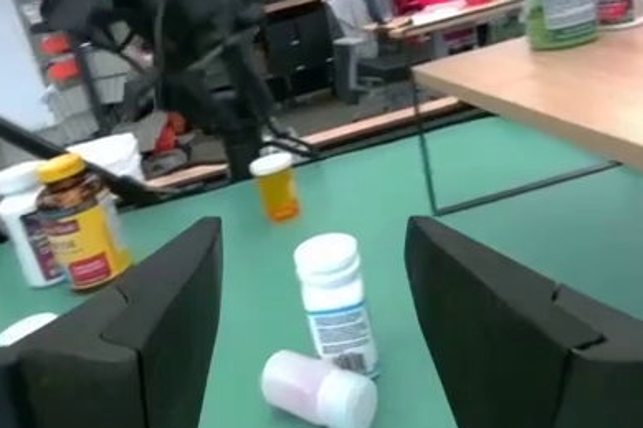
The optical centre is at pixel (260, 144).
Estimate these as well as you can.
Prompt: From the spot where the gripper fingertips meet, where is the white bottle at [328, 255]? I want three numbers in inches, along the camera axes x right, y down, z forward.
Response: (1.2, 1.9, 8.3)

